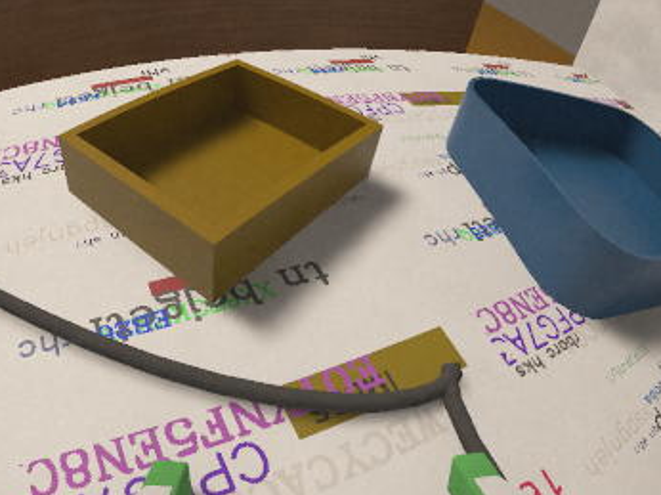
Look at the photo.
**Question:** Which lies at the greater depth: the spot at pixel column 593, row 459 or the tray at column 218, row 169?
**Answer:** tray at column 218, row 169

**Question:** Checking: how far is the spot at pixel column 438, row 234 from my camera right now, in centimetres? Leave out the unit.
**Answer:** 20.9

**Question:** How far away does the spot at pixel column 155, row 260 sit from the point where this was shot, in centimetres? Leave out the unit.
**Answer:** 16.5

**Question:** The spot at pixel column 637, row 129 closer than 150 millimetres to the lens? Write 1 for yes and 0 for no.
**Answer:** 0

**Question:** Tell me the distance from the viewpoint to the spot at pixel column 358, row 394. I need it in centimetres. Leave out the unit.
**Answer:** 13.7

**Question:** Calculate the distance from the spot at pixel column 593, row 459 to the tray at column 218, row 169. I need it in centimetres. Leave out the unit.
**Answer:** 19.6

